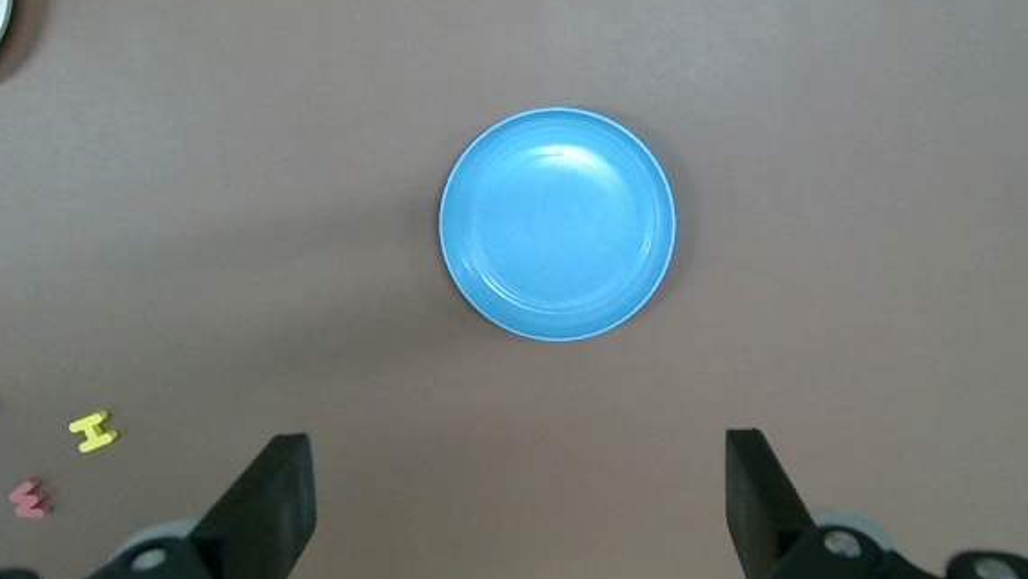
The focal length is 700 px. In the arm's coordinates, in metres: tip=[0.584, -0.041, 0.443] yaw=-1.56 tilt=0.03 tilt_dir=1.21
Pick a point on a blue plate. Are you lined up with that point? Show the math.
Blue plate: pixel (559, 227)
Where the gripper would land: (567, 202)
Offset right in the image ~ -0.007 m
Offset up in the image ~ -0.022 m
Image right, in the arm's axes = (cos(yaw), sin(yaw)) = (cos(-1.56), sin(-1.56)) = (0.011, -1.000)
Image up, in the arm's axes = (-sin(yaw), cos(yaw)) = (1.000, 0.011)
Move = offset right * image right + offset up * image up = -0.007 * (0.011, -1.000) + (-0.022) * (1.000, 0.011) = (-0.022, 0.007) m
Goal = tip + move = (0.584, -0.041) + (-0.022, 0.007) = (0.562, -0.034) m
Length of the move = sqrt((-0.022)**2 + 0.007**2) = 0.023 m
Lined up (within 0.02 m)? 0.023 >= 0.02, so no
